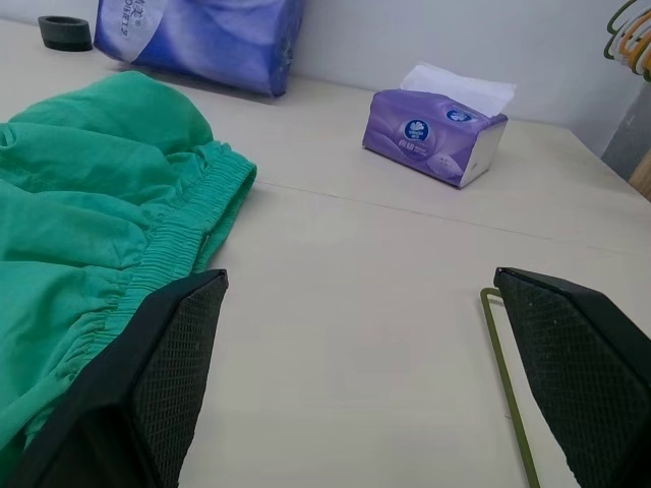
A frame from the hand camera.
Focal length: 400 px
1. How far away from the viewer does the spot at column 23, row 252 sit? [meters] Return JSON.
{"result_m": 0.192}
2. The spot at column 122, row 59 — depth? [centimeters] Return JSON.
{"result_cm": 52.7}
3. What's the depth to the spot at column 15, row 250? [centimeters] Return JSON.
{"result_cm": 19.1}
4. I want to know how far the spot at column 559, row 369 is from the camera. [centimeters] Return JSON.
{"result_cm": 7.7}
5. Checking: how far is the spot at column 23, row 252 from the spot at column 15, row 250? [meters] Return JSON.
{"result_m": 0.003}
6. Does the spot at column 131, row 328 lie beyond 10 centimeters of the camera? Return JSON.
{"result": false}
